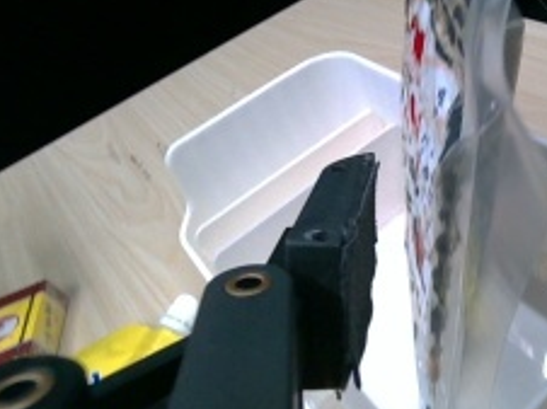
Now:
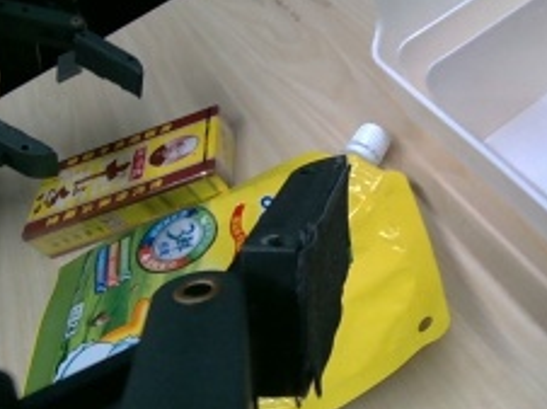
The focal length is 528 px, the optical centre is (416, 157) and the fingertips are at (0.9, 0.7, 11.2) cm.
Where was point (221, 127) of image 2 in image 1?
[47, 302]
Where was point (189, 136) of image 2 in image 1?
[10, 316]
